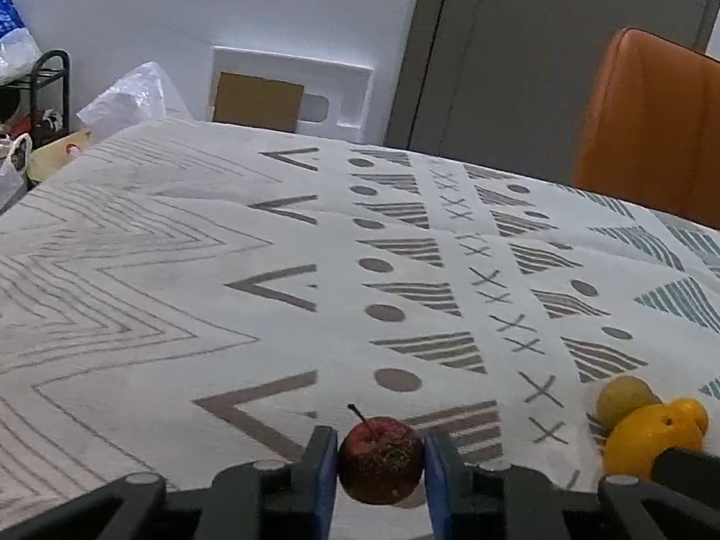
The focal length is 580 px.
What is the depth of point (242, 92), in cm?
153.9
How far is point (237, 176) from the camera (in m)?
0.37
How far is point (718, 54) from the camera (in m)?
1.43
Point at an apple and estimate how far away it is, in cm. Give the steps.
Position in the image: (380, 460)
Endpoints: (370, 504), (390, 418)
Size in the image = sqrt((390 - 370)**2 + (504 - 418)**2) = 88 px
Real size ~ 2.2 cm
Distance from the camera = focal length * real size / size in the image = 580 * 2.2 / 88 = 14.5 cm
